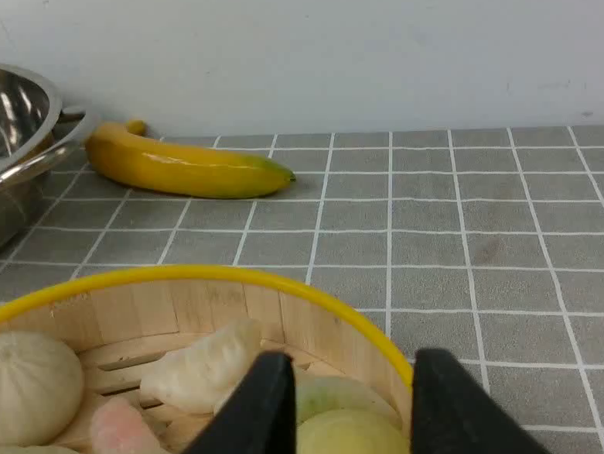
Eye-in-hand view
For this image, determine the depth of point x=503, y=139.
approximately 0.56 meters
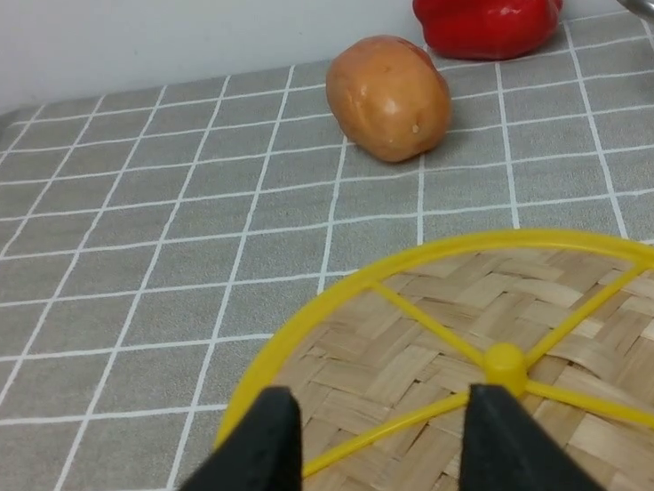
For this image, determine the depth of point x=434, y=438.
approximately 0.28 meters
